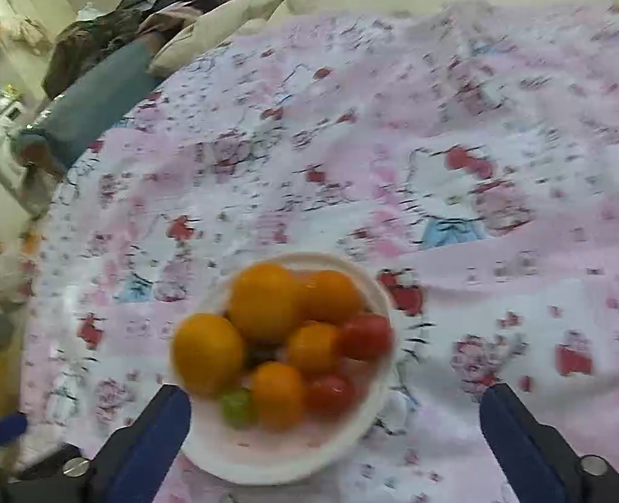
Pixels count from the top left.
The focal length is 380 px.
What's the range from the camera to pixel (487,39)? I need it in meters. That's 0.477 m.
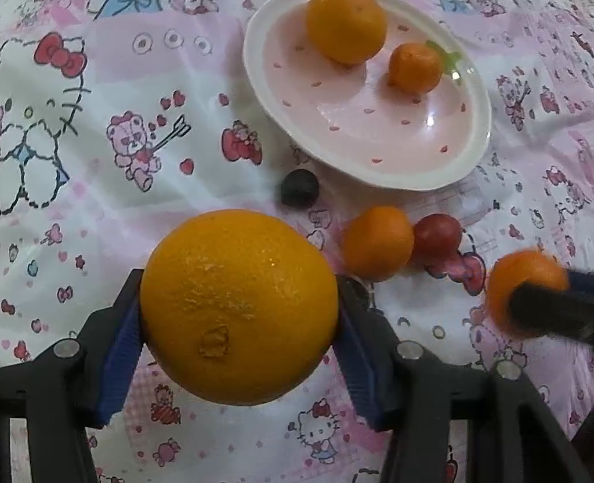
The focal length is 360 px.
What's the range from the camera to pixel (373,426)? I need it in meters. That's 0.072 m.
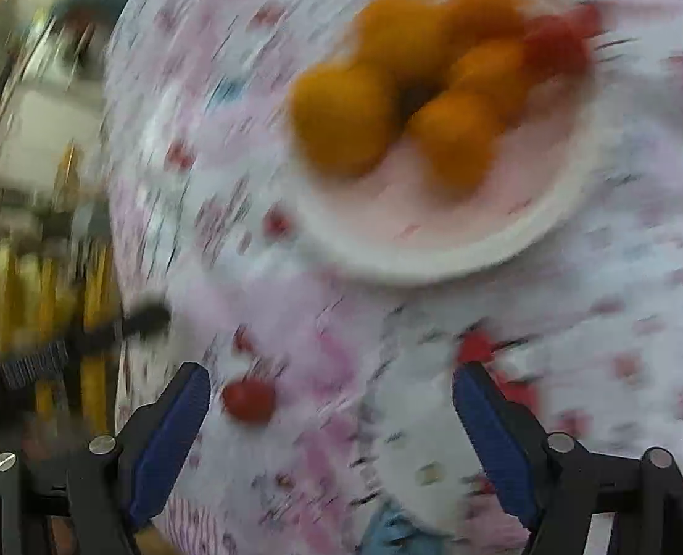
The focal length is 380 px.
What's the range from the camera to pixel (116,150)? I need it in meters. That's 0.399 m.
